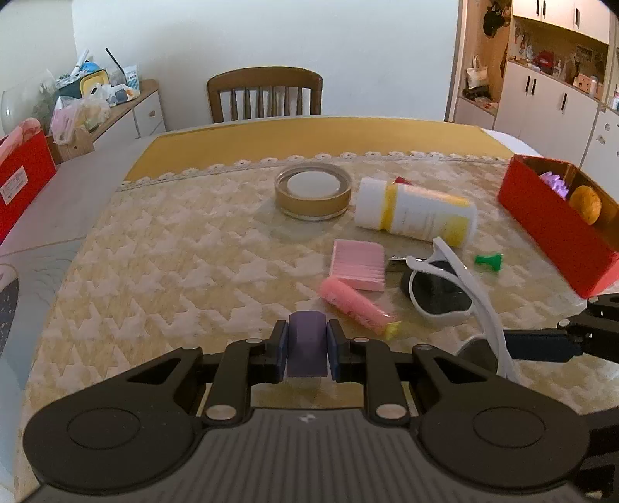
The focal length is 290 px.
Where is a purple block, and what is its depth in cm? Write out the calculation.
Position in the image: (306, 342)
Opposite edges: (306, 311), (306, 377)
Size in pixels = 377 − 311 = 66 px
Real size ≈ 3.4 cm
Distance from the camera = focal length × real size / size in pixels = 290 × 3.4 / 66 = 14.9 cm
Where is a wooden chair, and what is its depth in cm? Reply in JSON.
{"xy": [265, 77], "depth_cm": 89.8}
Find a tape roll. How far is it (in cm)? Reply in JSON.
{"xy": [313, 190], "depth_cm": 27.0}
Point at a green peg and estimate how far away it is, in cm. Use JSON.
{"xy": [489, 260], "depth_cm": 22.0}
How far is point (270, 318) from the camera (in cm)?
19.4
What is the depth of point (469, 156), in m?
0.39
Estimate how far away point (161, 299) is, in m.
0.20
